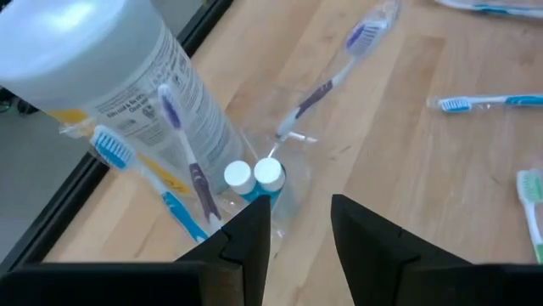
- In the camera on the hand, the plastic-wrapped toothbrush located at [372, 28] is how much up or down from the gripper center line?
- Up by 7.2cm.
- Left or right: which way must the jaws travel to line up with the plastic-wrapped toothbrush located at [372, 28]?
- Right.
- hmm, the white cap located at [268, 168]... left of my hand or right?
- Left.
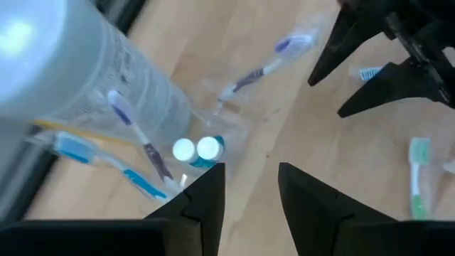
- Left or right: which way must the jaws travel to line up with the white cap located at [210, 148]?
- Left.
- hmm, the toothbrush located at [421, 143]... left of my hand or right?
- Right.
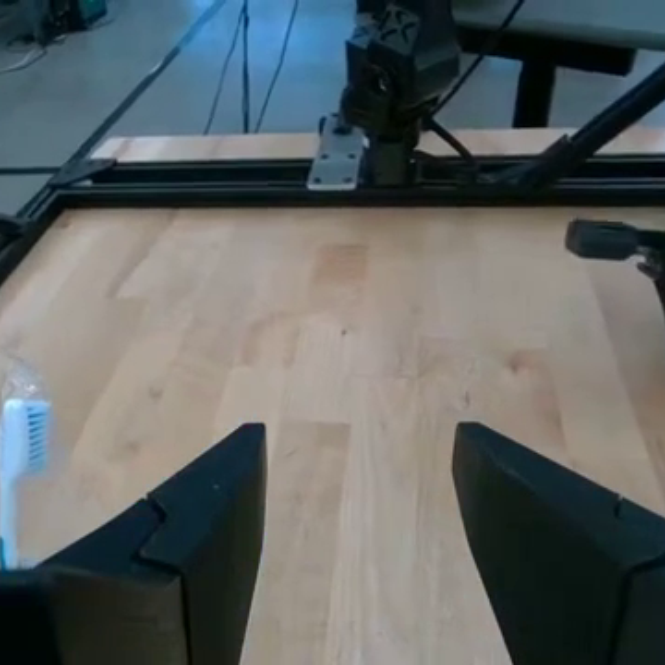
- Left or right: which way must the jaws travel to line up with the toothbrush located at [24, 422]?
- Left.
